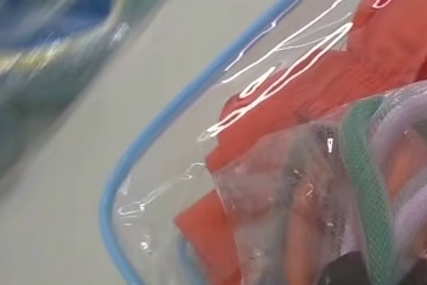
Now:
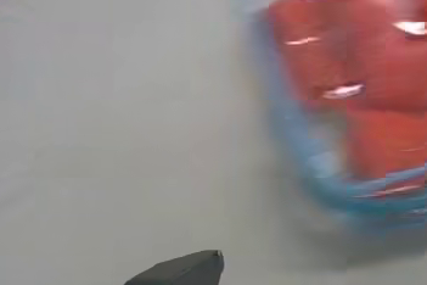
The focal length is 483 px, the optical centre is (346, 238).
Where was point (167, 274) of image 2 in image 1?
on the gripper
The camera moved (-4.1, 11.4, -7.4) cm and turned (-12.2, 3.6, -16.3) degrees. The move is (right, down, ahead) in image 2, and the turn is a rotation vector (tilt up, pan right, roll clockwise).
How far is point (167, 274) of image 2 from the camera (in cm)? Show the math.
Match in image 1: it moves with the camera, so can't triangulate
Depth ≈ 7.8 cm
